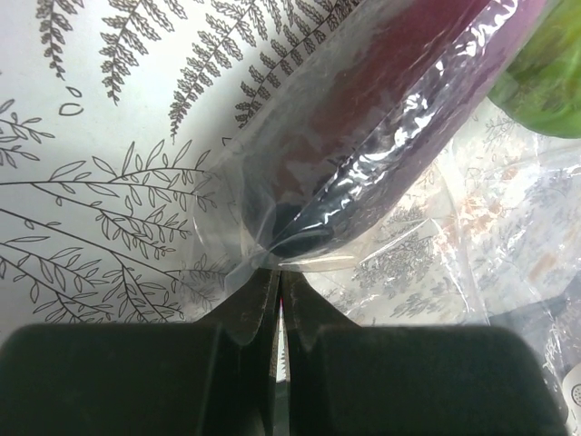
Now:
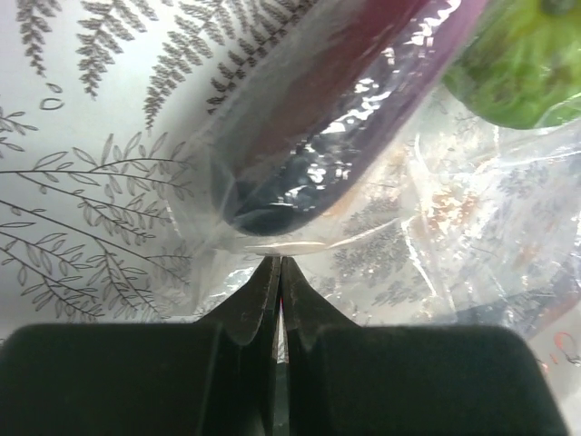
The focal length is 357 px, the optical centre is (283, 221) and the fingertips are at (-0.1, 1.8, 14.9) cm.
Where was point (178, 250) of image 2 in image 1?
[198, 263]
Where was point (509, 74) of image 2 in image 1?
[562, 80]
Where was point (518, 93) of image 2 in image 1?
[570, 100]
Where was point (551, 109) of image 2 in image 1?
out of view
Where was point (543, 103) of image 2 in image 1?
out of view
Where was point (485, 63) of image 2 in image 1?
[535, 67]
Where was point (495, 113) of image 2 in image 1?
[541, 122]
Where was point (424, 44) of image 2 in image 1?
[478, 53]
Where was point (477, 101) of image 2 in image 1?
[520, 108]
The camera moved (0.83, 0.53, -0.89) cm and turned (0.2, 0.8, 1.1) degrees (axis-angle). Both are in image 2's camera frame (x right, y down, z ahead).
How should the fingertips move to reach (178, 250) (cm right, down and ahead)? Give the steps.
In image 1: (198, 263)
Lens distortion: small
Without the rotation = (198, 263) rotated by (-0.2, -0.8, -1.1) degrees = (194, 266)
Disparity in x = 194 − 178 = 16 px
Pixels from centre = 194 − 283 = -89 px
Depth = (focal length × move right − pixels from centre × move ahead) / disparity = (357 × 0.83 − (-89) × (-0.89)) / 16 = (296.31 − 79.21) / 16 = 217.1 / 16 = 13.6 cm
Right of the camera = (x − centre x) × depth / focal length = (178 − 283) × 13.6 / 357 = -4.0 cm
Down from the camera = (y − centre y) × depth / focal length = (250 − 221) × 13.6 / 357 = 1.1 cm
From the fingertips = (right, down, depth) − fingertips = (-4.0, 1.1, 13.6) − (-0.1, 1.8, 14.9) = (-3.9, -0.7, -1.3) cm
Would closing now pinch that exact spot? maybe
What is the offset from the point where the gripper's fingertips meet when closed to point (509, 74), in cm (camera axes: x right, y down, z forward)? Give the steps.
In image 1: (562, 80)
Lens distortion: small
Without the rotation = (562, 80) rotated by (-0.2, -0.8, -1.1) degrees = (551, 78)
Disparity in x = 551 − 509 = 42 px
Pixels from centre = 551 − 283 = 268 px
Depth = (focal length × move right − pixels from centre × move ahead) / disparity = (357 × 0.83 − 268 × (-0.89)) / 42 = (296.31 − (-238.52)) / 42 = 534.83 / 42 = 12.7 cm
Right of the camera ≈ 8.2 cm
Down from the camera ≈ -5.3 cm
From the fingertips = (right, down, depth) − fingertips = (8.2, -5.3, 12.7) − (-0.1, 1.8, 14.9) = (8.3, -7.1, -2.2) cm
Would closing now pinch that exact spot? no
